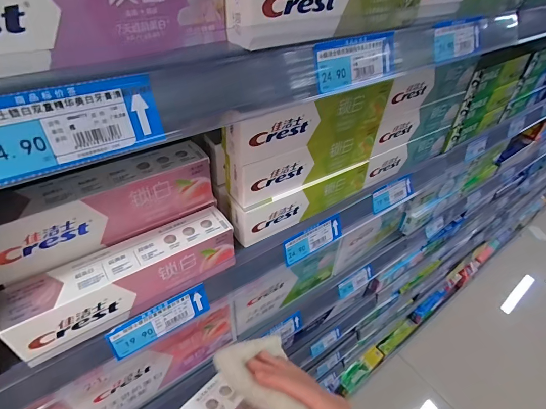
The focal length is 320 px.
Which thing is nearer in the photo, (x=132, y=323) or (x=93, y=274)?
(x=93, y=274)

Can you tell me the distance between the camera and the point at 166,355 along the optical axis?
0.424m

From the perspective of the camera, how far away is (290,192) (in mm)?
382

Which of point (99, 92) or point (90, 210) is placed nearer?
point (99, 92)

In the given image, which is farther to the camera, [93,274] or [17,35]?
[93,274]

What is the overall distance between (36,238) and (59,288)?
0.149 feet

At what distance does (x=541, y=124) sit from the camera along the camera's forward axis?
0.976m

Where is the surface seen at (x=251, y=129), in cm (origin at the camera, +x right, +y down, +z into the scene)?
(-2.0, -6.9, 29.9)

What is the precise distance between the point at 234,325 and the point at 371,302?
50.4 centimetres

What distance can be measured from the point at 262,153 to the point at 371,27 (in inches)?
5.82

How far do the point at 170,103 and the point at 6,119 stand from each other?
93mm

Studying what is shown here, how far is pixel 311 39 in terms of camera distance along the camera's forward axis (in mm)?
248

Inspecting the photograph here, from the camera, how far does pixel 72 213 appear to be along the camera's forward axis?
10.73 inches

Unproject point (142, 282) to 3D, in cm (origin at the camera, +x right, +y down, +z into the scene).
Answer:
(-12.0, 7.1, 29.7)

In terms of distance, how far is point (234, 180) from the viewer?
13.67 inches

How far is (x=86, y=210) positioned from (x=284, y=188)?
0.200 m

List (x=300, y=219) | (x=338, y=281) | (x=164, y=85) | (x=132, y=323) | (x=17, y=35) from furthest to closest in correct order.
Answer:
(x=338, y=281) → (x=300, y=219) → (x=132, y=323) → (x=164, y=85) → (x=17, y=35)

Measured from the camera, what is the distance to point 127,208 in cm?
30.1

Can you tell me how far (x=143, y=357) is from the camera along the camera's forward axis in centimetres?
39.8

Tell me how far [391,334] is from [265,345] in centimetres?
130.1

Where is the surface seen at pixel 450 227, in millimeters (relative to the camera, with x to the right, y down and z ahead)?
(558, 72, 1019)

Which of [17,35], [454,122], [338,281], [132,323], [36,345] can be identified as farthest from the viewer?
[338,281]

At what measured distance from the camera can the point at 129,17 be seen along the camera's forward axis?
192mm
